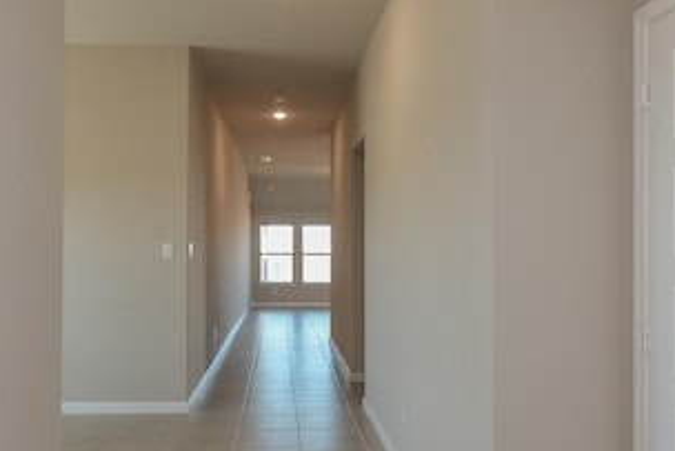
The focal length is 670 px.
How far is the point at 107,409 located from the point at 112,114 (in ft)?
7.67

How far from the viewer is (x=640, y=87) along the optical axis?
85.1 inches

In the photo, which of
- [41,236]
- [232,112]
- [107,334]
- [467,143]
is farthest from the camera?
[232,112]

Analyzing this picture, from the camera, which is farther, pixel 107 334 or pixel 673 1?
pixel 107 334

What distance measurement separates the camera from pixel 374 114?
506cm

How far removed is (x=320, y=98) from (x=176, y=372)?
3.31 m

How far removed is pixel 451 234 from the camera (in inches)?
109

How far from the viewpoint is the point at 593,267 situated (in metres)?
2.21

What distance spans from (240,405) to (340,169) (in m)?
2.97

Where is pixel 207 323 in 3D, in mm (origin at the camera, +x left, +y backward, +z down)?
(1304, -6572, 985)

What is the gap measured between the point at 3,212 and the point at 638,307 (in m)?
1.90

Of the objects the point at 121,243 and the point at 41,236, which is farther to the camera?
the point at 121,243

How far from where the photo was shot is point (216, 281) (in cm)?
755

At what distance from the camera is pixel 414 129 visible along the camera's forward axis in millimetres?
3589

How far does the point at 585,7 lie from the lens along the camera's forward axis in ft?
7.35

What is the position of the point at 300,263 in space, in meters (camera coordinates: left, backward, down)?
(0.88, -15.65, 0.92)

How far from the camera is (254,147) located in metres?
10.4

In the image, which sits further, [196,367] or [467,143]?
[196,367]

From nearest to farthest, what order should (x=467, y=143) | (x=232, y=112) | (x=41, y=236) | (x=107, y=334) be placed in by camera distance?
(x=41, y=236) → (x=467, y=143) → (x=107, y=334) → (x=232, y=112)

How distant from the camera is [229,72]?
6092 millimetres

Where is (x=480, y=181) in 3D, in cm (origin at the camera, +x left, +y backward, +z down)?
(-50, -235, -15)

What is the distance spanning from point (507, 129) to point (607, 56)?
0.41 meters

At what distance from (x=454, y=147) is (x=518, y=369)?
98cm
